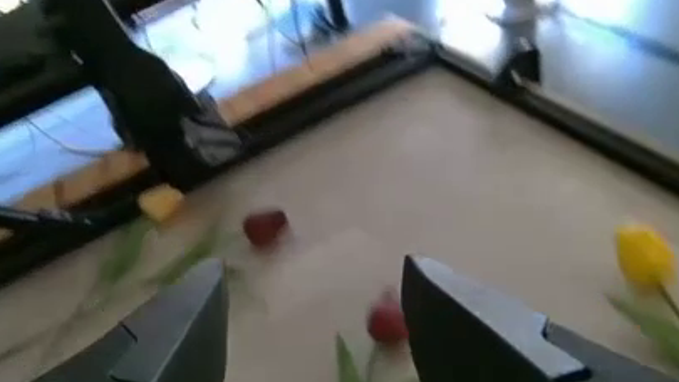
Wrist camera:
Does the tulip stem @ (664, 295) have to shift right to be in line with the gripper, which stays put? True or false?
False.
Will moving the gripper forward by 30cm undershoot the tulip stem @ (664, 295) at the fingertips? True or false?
False.
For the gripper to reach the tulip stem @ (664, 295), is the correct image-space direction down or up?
Down.
